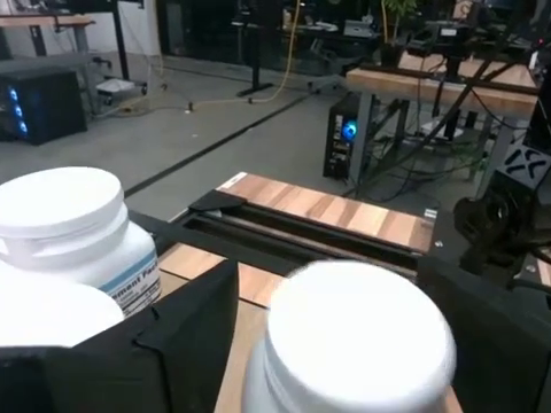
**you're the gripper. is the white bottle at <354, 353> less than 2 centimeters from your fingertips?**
No.

